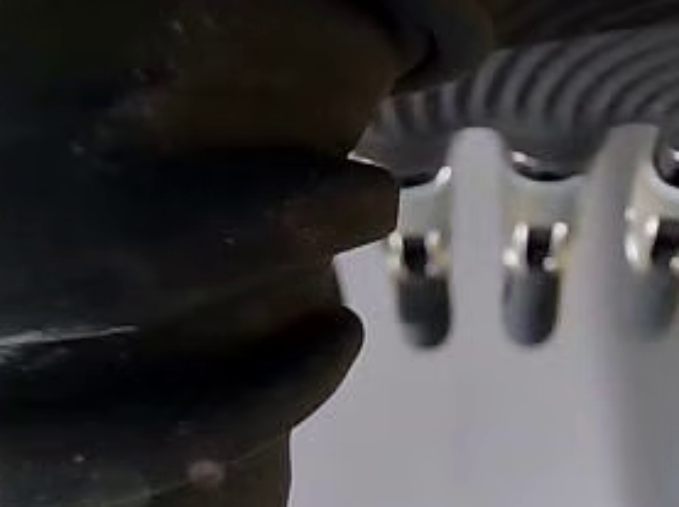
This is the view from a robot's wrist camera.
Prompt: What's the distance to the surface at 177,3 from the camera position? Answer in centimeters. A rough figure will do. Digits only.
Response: 5

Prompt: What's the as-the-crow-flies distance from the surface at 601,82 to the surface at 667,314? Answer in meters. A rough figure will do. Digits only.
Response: 0.07

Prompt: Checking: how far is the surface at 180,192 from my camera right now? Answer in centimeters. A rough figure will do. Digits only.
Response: 5

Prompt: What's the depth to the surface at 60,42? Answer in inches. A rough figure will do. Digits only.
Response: 2

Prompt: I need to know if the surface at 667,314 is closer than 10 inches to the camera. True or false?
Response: true

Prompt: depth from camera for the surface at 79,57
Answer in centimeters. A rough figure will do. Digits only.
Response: 5

